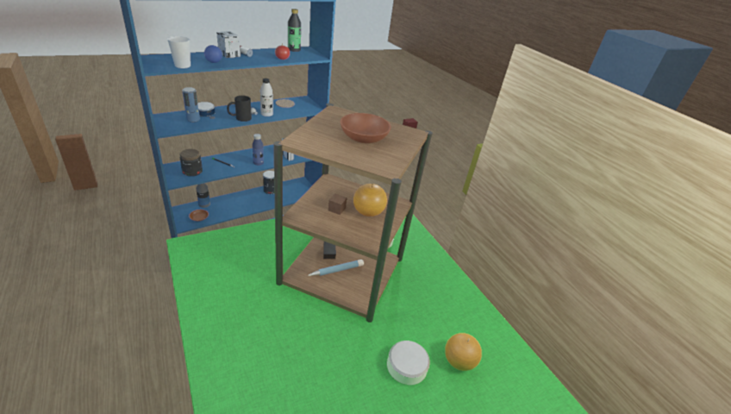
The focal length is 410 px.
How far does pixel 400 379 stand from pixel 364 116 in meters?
0.54

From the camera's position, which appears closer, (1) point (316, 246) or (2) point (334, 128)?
(2) point (334, 128)

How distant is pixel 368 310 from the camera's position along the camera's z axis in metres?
0.92

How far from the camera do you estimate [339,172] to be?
2.94 meters

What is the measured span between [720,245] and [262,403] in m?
0.98

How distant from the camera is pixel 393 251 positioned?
114.3cm

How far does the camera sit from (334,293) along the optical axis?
979mm

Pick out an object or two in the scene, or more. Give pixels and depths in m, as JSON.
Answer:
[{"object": "bowl", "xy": [365, 127], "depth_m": 0.855}, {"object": "can", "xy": [408, 362], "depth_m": 0.827}, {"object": "cube", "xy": [337, 203], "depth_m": 0.907}, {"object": "block", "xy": [329, 251], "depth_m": 1.067}]

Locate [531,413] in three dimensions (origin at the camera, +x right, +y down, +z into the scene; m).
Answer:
(0.330, 0.410, 0.809)

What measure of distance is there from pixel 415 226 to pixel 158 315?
4.234ft

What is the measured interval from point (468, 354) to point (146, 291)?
64.83 inches

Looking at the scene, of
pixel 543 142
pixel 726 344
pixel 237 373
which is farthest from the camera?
pixel 543 142

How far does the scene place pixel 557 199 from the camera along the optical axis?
1.20 meters

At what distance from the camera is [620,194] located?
1025mm

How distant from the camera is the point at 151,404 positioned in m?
1.51

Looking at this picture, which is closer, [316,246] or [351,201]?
[351,201]

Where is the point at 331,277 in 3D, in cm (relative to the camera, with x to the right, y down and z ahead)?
(-8.5, 17.6, 102.0)

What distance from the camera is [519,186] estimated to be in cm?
131.6
